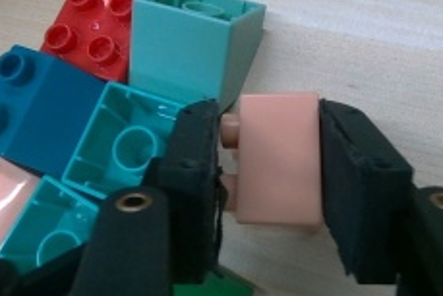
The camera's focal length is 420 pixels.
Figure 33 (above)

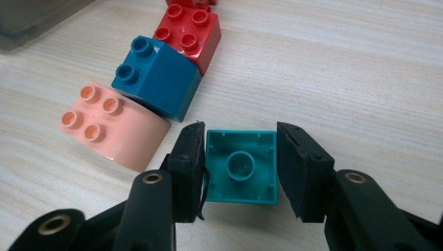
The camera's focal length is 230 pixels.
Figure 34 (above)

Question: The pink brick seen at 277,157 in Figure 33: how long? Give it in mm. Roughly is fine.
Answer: ~30 millimetres

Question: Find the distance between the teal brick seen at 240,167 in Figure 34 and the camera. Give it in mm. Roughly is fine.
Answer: ~95 millimetres

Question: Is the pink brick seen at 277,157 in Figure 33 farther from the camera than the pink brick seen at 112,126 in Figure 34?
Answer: nope

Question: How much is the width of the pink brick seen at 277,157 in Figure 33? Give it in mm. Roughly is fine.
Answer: ~19 millimetres

